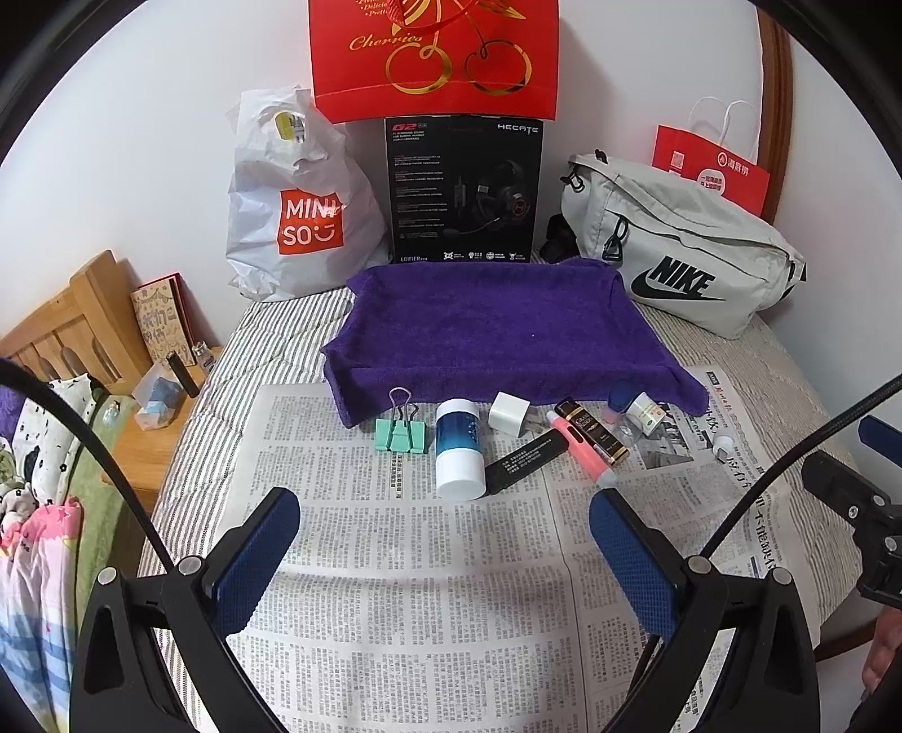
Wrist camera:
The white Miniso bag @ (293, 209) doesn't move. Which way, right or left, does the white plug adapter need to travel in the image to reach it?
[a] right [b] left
b
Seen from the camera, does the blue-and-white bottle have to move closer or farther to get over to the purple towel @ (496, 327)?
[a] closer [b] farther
b
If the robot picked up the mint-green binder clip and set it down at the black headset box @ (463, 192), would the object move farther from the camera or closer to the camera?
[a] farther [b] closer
a
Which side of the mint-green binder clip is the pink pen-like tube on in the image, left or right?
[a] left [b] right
b
